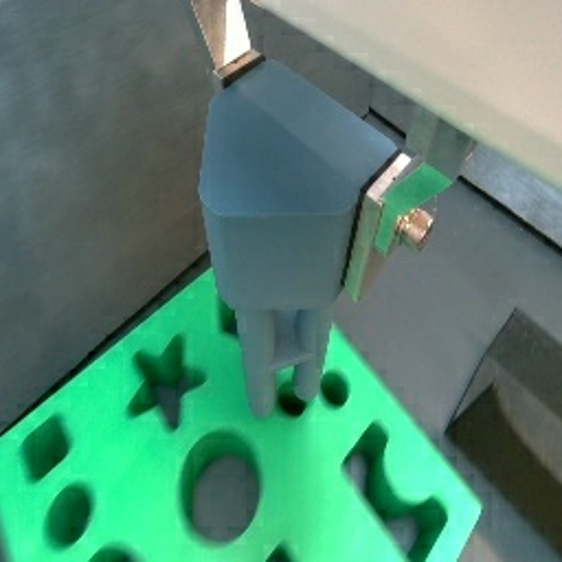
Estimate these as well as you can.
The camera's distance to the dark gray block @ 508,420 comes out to 23.0 centimeters.
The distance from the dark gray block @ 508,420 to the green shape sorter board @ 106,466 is 26.6 centimeters.
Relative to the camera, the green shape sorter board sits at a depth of 21.7 centimeters.
